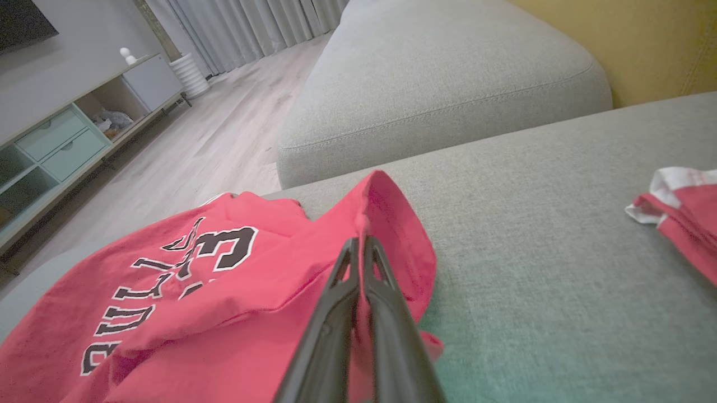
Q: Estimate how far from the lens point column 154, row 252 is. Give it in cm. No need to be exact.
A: 27
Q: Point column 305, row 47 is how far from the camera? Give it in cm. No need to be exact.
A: 277
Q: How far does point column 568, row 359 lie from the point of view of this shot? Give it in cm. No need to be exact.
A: 12
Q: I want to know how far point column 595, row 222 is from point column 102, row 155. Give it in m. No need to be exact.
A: 2.49
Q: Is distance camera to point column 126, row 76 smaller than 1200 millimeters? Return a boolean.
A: False
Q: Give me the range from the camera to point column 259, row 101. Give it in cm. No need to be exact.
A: 196
